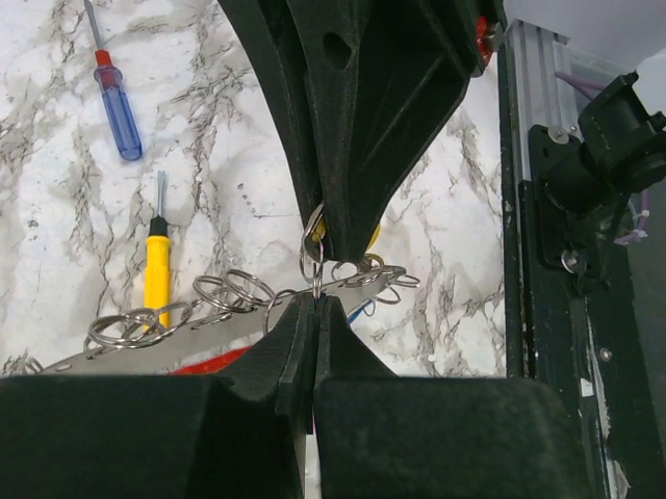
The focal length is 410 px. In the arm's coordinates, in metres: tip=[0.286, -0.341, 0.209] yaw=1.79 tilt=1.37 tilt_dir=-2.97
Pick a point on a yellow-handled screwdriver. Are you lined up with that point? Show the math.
Yellow-handled screwdriver: at (156, 265)
Spot straight below the gripper: (276, 393)
Gap right in the picture: about -0.099 m
Gap up in the picture: about 0.088 m
Picture right, in the arm's axes = (cos(yaw), sin(yaw)) = (cos(1.79), sin(1.79)) = (-0.217, 0.976)
Picture up, in the arm's axes = (-sin(yaw), cos(yaw)) = (-0.976, -0.217)
Move = gap right * picture right + gap up * picture up = -0.099 * (-0.217, 0.976) + 0.088 * (-0.976, -0.217) = (-0.064, -0.116) m
Target = tip + move = (0.286, -0.341) + (-0.064, -0.116) = (0.222, -0.457) m
Distance to move = sqrt((-0.064)^2 + (-0.116)^2) = 0.132 m
Lined up (within 0.02 m)? 0.132 >= 0.02, so no
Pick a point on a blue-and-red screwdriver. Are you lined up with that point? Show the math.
Blue-and-red screwdriver: at (119, 104)
Spot straight below the gripper: (276, 393)
Gap right in the picture: about -0.158 m
Gap up in the picture: about 0.237 m
Picture right, in the arm's axes = (cos(yaw), sin(yaw)) = (cos(1.79), sin(1.79)) = (-0.217, 0.976)
Picture up, in the arm's axes = (-sin(yaw), cos(yaw)) = (-0.976, -0.217)
Move = gap right * picture right + gap up * picture up = -0.158 * (-0.217, 0.976) + 0.237 * (-0.976, -0.217) = (-0.197, -0.206) m
Target = tip + move = (0.286, -0.341) + (-0.197, -0.206) = (0.089, -0.547) m
Distance to move = sqrt((-0.197)^2 + (-0.206)^2) = 0.285 m
Lined up (within 0.02 m)? 0.285 >= 0.02, so no
